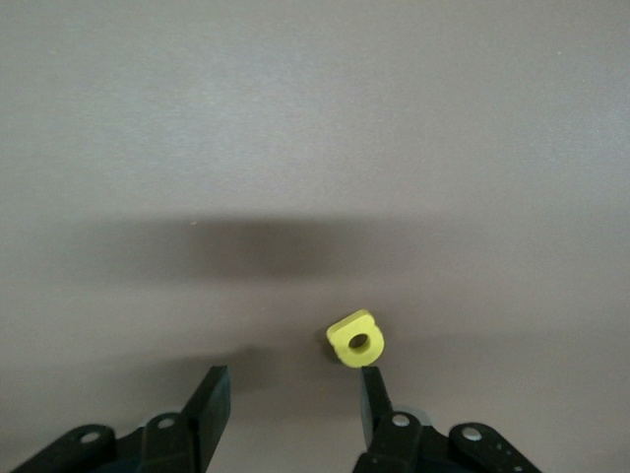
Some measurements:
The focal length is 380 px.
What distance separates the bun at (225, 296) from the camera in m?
not in the image
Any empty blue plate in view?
no
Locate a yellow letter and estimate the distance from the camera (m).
(355, 337), 0.196 m
